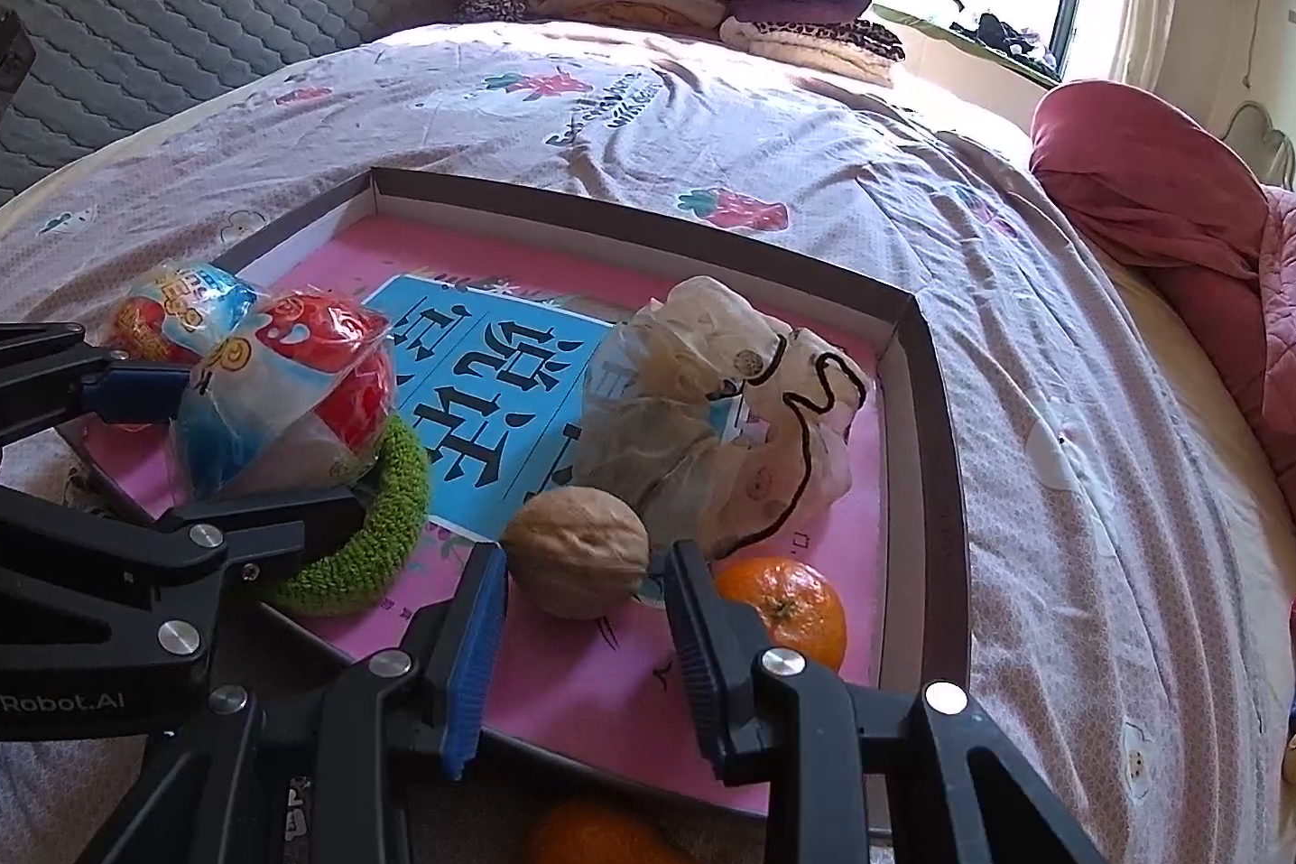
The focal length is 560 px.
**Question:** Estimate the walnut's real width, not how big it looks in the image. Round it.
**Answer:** 0.03 m

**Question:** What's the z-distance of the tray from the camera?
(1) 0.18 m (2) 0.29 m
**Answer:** (1)

